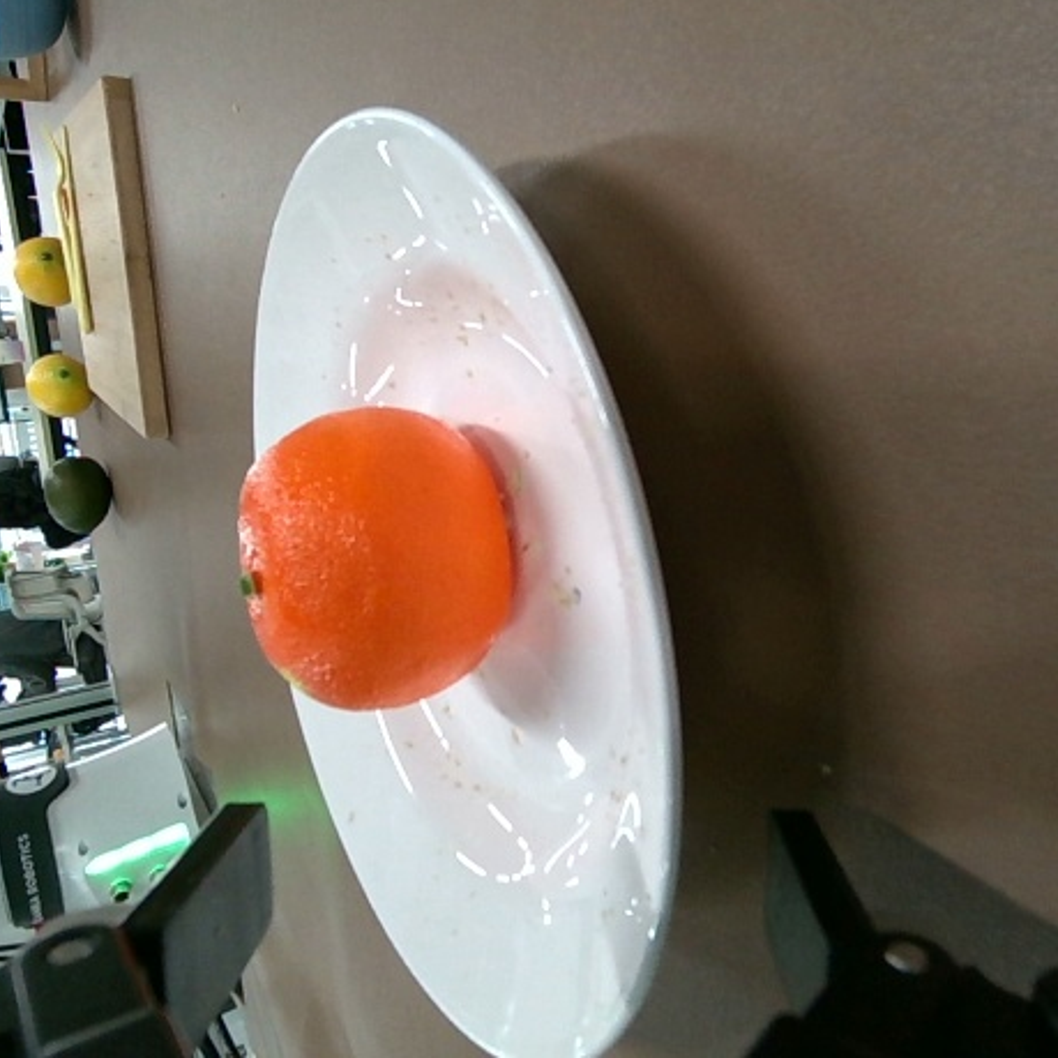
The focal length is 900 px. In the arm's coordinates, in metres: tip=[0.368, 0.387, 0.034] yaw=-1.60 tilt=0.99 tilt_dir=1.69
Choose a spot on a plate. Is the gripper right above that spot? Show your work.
Plate: pixel (503, 810)
Spot straight below the gripper: (646, 785)
Gap right in the image ≈ -0.063 m
Gap up in the image ≈ -0.039 m
Image right, in the arm's axes = (cos(yaw), sin(yaw)) = (cos(-1.60), sin(-1.60)) = (-0.029, -1.000)
Image up, in the arm's axes = (-sin(yaw), cos(yaw)) = (1.000, -0.029)
Move = gap right · image right + gap up · image up = -0.063 · (-0.029, -1.000) + (-0.039) · (1.000, -0.029) = (-0.037, 0.064) m
New position = tip + move = (0.368, 0.387) + (-0.037, 0.064) = (0.331, 0.451) m
Distance to move = √((-0.037)² + 0.064²) = 0.074 m
Lined up (within 0.02 m)? 0.074 ≥ 0.02, so no
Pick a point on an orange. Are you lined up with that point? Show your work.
Orange: pixel (376, 549)
Spot straight below the gripper: (646, 785)
Gap right in the image ≈ -0.052 m
Gap up in the image ≈ 0.042 m
Image right, in the arm's axes = (cos(yaw), sin(yaw)) = (cos(-1.60), sin(-1.60)) = (-0.029, -1.000)
Image up, in the arm's axes = (-sin(yaw), cos(yaw)) = (1.000, -0.029)
Move = gap right · image right + gap up · image up = -0.052 · (-0.029, -1.000) + 0.042 · (1.000, -0.029) = (0.044, 0.051) m
New position = tip + move = (0.368, 0.387) + (0.044, 0.051) = (0.412, 0.438) m
Distance to move = √(0.044² + 0.051²) = 0.067 m
Lined up (within 0.02 m)? 0.067 ≥ 0.02, so no
